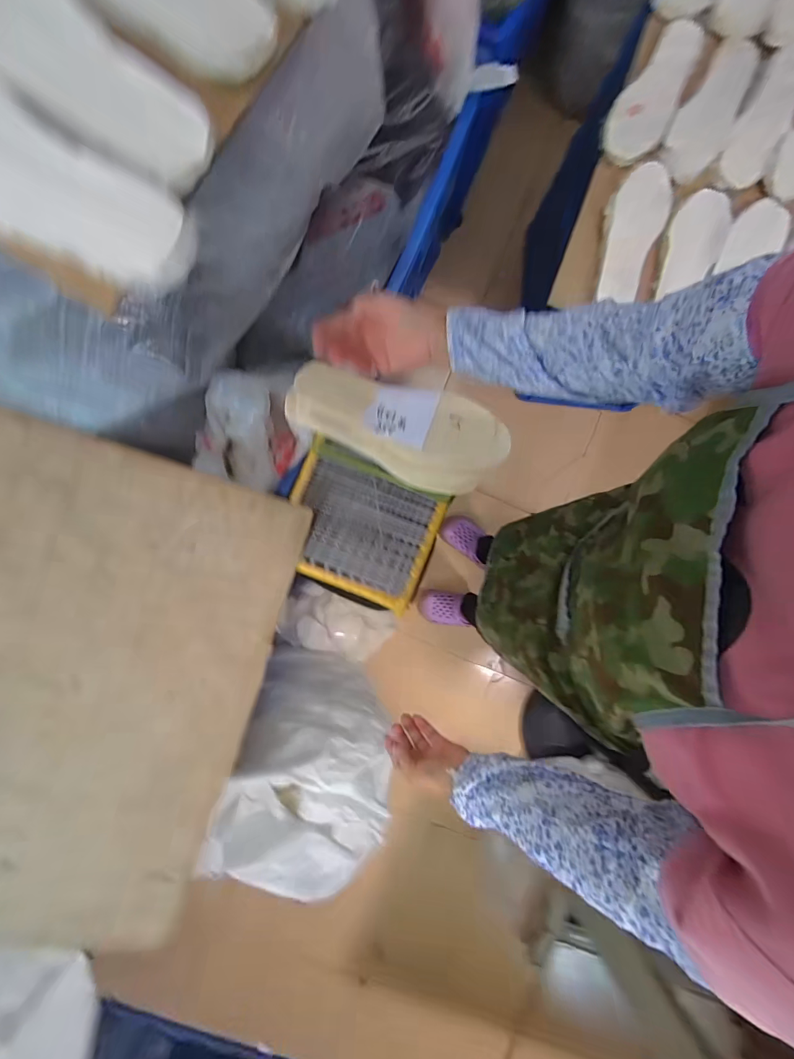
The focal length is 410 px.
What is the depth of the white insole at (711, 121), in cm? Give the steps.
Endpoints: (745, 39), (675, 181)
Real size: about 27.4 cm
Size in pixels = sqrt((745 - 675)^2 + (181 - 39)^2) = 158 px
Depth = focal length * real size / size in pixels = 410 * 27.4 / 158 = 71.1 cm
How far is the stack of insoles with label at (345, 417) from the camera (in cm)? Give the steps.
Endpoints: (286, 393), (506, 458)
Real size: about 33.3 cm
Size in pixels = sqrt((506 - 286)^2 + (458 - 393)^2) = 229 px
Depth = focal length * real size / size in pixels = 410 * 33.3 / 229 = 59.6 cm
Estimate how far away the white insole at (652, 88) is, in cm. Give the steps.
Endpoints: (693, 21), (615, 162)
Real size: about 27.8 cm
Size in pixels = sqrt((693 - 615)^2 + (162 - 21)^2) = 161 px
Depth = focal length * real size / size in pixels = 410 * 27.8 / 161 = 70.8 cm
